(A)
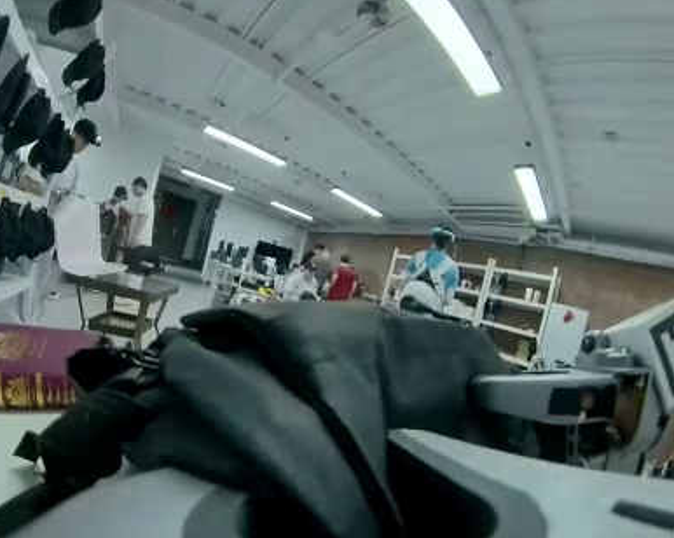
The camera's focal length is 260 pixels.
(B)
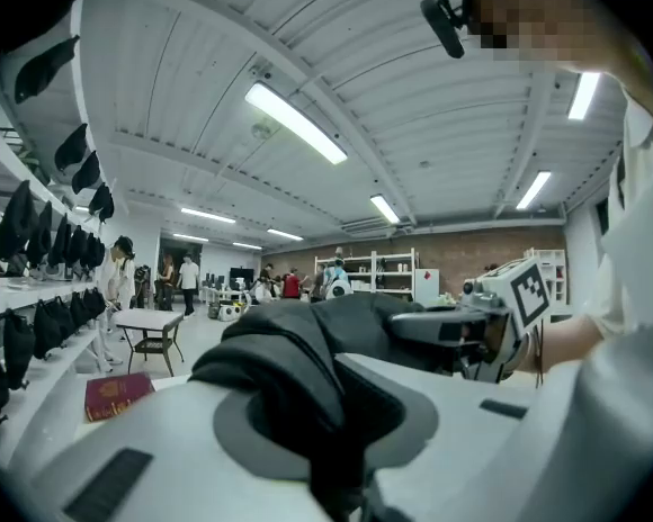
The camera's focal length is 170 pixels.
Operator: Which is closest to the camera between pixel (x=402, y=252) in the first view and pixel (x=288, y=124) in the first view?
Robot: pixel (x=288, y=124) in the first view
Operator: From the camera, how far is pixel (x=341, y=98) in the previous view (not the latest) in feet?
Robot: 8.7 feet from the camera.
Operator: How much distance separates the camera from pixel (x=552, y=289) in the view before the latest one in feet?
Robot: Estimated at 9.6 feet.
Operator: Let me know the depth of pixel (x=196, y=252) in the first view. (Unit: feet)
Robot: Depth: 17.5 feet.
